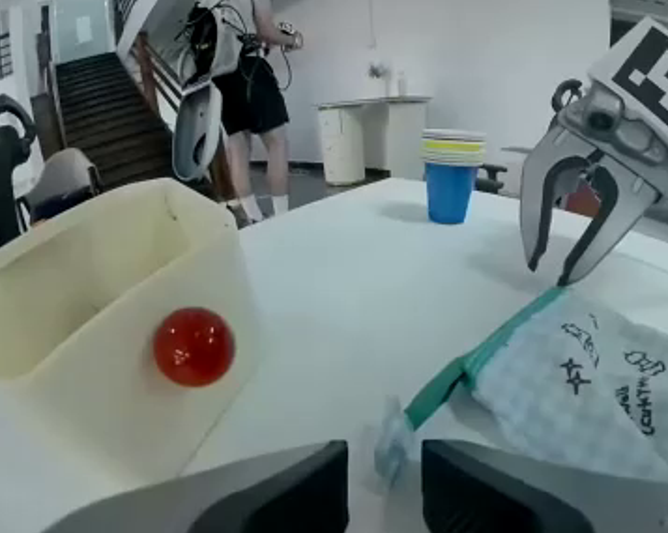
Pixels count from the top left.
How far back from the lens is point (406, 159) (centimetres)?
about 219.9 centimetres

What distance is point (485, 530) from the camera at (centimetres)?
about 4.7 centimetres

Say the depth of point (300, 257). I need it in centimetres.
about 29.4 centimetres

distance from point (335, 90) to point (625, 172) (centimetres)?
about 311.7 centimetres

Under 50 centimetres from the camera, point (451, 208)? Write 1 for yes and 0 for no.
1

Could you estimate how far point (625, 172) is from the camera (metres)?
about 0.131 metres

